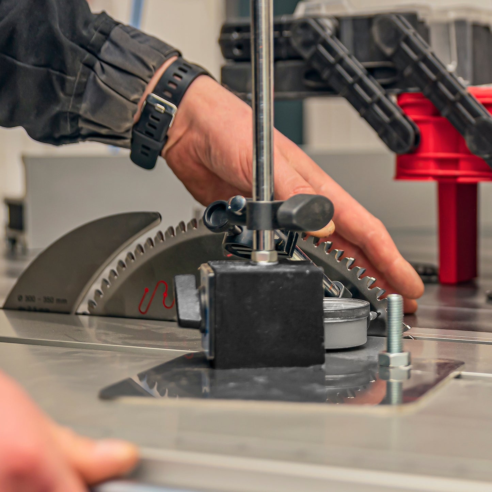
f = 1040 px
### I want to know how far the wristwatch is from the camera. In cm, please.
Approx. 69.0 centimetres.

### Which is at a greater distance from the camera, the circular saw blade at [185, 254] or the metal shaft at [395, 323]?
The circular saw blade.

### Can you estimate how far the hex nut at [394, 359] is from the circular saw blade at [185, 254], in cm?
Approx. 16.2 centimetres.

### From where this photo was taken, how far away is the hex nut at [394, 359], in cm?
Approx. 49.7 centimetres.

### I'd like the distance from the camera to the surface at [276, 268]. In cm, please.
Approx. 48.1 centimetres.

